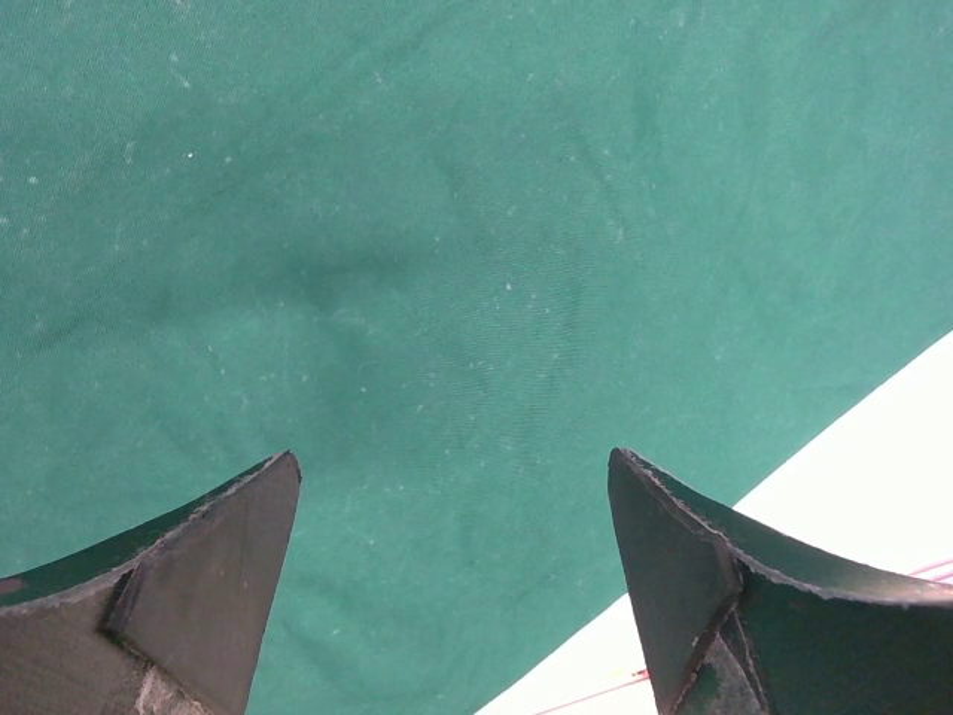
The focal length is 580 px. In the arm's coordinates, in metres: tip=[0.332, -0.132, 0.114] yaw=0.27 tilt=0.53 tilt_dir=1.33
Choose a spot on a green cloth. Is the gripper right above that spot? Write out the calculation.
Green cloth: at (435, 246)
Going straight down, the gripper lands at: (396, 334)
Offset right in the image ≈ 0.017 m
Offset up in the image ≈ 0.035 m
Image right, in the arm's axes = (cos(yaw), sin(yaw)) = (cos(0.27), sin(0.27)) = (0.964, 0.267)
Image up, in the arm's axes = (-sin(yaw), cos(yaw)) = (-0.267, 0.964)
Move = offset right × image right + offset up × image up = 0.017 × (0.964, 0.267) + 0.035 × (-0.267, 0.964) = (0.007, 0.038) m
Target = tip + move = (0.332, -0.132) + (0.007, 0.038) = (0.339, -0.094) m
Length of the move = √(0.007² + 0.038²) = 0.039 m
Lined up (within 0.02 m)? 0.039 ≥ 0.02, so no
